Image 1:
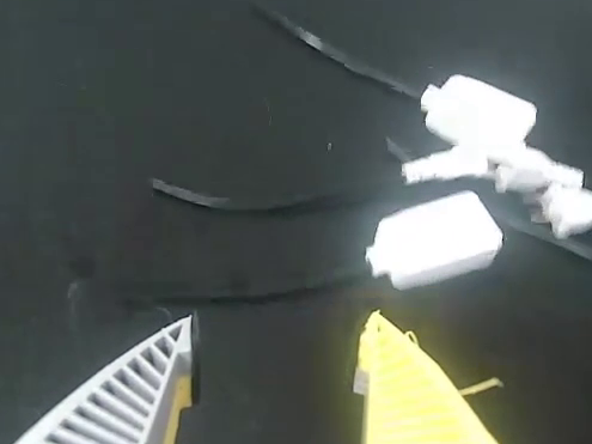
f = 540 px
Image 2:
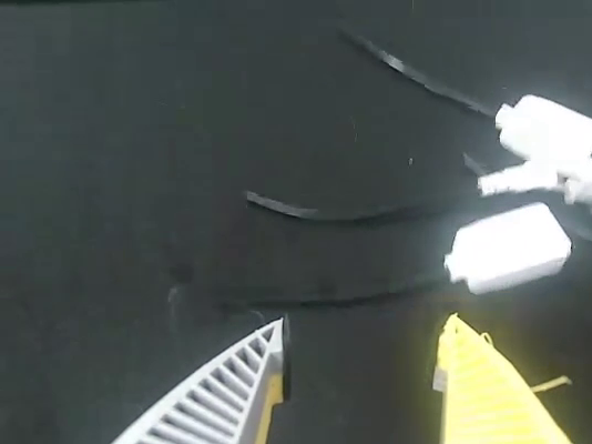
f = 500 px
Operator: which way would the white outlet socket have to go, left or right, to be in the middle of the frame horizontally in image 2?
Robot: left
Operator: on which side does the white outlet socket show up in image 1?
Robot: right
